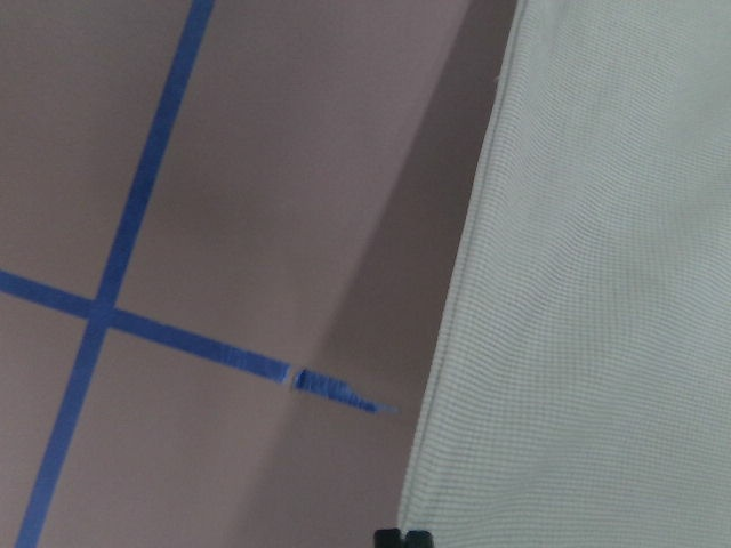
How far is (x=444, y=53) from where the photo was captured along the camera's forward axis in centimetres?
24.9

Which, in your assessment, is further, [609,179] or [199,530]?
[199,530]

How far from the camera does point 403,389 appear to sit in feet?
0.818

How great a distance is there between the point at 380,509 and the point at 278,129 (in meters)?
0.185

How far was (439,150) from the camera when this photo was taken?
0.249 metres

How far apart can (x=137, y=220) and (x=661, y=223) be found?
23.7 cm

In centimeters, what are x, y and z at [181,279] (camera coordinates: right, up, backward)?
(-8.6, -0.1, -24.8)

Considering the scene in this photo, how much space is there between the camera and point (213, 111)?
24.8 centimetres

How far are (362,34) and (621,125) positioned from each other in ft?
0.407

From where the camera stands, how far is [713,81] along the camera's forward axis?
24.1 cm

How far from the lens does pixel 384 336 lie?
0.249 meters

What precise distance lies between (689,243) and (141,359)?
254 mm

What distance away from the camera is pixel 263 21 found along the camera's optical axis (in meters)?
0.249

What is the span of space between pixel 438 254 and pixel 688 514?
0.518 feet

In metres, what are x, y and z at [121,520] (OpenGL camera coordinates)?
(-0.115, -0.114, -0.249)

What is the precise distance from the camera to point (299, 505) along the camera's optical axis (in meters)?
0.250

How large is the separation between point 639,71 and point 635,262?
8.6 cm

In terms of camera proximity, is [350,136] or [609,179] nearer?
[609,179]

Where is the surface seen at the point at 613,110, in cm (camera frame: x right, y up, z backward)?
(10.8, 7.3, -23.2)

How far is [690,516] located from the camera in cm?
23.1
